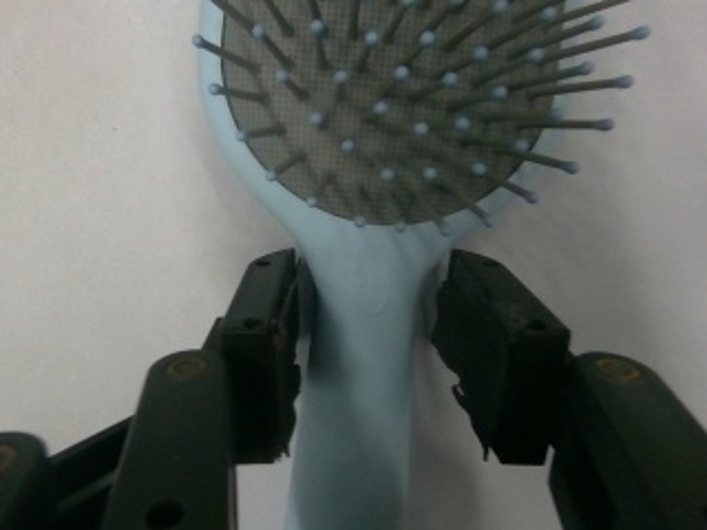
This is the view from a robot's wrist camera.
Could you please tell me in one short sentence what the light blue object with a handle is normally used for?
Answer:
It is normally used for brushing and detangling hair.
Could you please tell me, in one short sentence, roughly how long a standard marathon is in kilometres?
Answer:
A standard marathon is about 42.2 kilometres long.
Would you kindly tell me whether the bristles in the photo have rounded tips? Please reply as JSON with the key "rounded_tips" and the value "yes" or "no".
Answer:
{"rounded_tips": "yes"}
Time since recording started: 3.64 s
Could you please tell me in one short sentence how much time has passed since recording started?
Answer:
3.64 seconds have passed since recording started.
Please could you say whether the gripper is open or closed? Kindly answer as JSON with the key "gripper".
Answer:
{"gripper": "open"}
What's farther from the viewpoint: the hairbrush @ <376, 166> or point <637, 204>?
Answer:
Point <637, 204>
